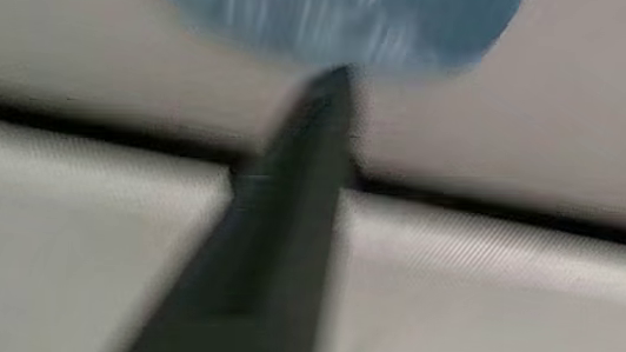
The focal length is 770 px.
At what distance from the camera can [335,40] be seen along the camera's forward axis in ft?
0.633

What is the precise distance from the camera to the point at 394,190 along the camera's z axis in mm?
244

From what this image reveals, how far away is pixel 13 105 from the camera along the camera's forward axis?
23.0 centimetres

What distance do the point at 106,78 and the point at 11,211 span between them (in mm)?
59

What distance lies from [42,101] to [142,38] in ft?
0.139

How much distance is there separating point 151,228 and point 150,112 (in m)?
0.044

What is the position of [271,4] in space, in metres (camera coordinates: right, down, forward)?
(-0.009, -0.041, 0.186)

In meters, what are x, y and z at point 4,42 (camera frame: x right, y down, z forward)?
(-0.075, -0.034, 0.209)

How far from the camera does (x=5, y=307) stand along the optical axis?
0.290 meters

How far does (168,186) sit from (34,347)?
102mm

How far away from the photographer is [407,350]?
0.979 feet

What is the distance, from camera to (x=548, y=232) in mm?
252

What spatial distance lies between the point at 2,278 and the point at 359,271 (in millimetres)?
114

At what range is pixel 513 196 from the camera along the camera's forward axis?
0.239m

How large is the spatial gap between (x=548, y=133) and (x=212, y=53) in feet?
0.310

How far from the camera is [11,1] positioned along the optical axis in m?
0.197

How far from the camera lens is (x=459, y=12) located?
180 mm

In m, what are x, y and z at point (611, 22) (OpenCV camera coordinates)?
(0.072, -0.037, 0.176)
